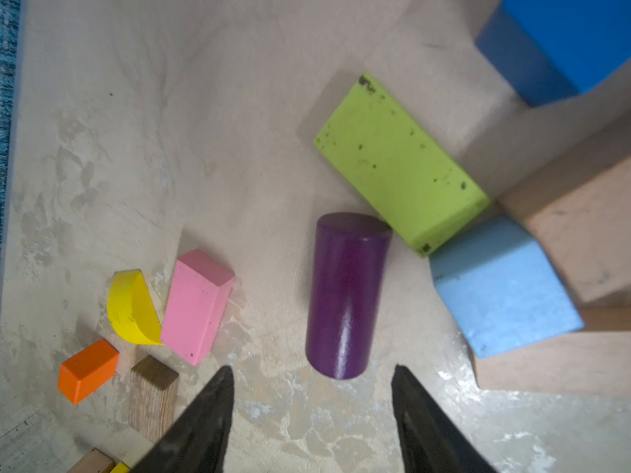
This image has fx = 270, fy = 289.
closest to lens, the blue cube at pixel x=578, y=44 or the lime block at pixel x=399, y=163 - the blue cube
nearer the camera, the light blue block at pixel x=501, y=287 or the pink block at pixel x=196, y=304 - the light blue block
